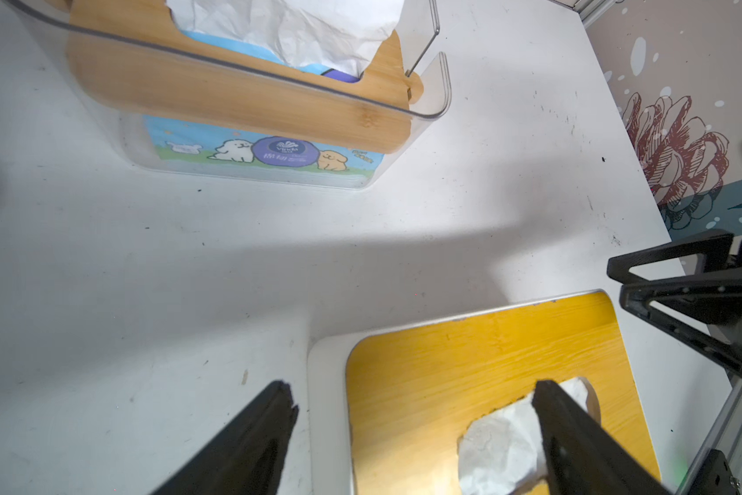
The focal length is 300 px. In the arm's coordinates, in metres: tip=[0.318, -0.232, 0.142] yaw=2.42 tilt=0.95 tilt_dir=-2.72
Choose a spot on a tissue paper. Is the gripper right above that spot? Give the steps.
Tissue paper: pixel (322, 15)
Where the gripper would land: (373, 382)
Offset right in the picture ≈ -0.042 m
Offset up in the picture ≈ 0.168 m
Picture right, in the arm's axes = (cos(yaw), sin(yaw)) = (cos(2.42), sin(2.42)) = (-0.751, 0.661)
Picture up, in the arm's axes = (-sin(yaw), cos(yaw)) = (-0.661, -0.751)
Move = offset right × picture right + offset up × picture up = -0.042 × (-0.751, 0.661) + 0.168 × (-0.661, -0.751) = (-0.080, -0.154) m
Goal = tip + move = (0.318, -0.232) + (-0.080, -0.154) = (0.238, -0.386) m
Length of the move = √((-0.080)² + (-0.154)²) = 0.174 m
Lined up (within 0.02 m)? 0.174 ≥ 0.02, so no
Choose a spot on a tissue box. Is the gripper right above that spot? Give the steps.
Tissue box: pixel (196, 106)
Where the gripper would land: (373, 382)
Offset right in the picture ≈ -0.088 m
Offset up in the picture ≈ 0.115 m
Picture right, in the arm's axes = (cos(yaw), sin(yaw)) = (cos(2.42), sin(2.42)) = (-0.751, 0.661)
Picture up, in the arm's axes = (-sin(yaw), cos(yaw)) = (-0.661, -0.751)
Move = offset right × picture right + offset up × picture up = -0.088 × (-0.751, 0.661) + 0.115 × (-0.661, -0.751) = (-0.010, -0.145) m
Goal = tip + move = (0.318, -0.232) + (-0.010, -0.145) = (0.308, -0.377) m
Length of the move = √((-0.010)² + (-0.145)²) = 0.145 m
Lined up (within 0.02 m)? 0.145 ≥ 0.02, so no
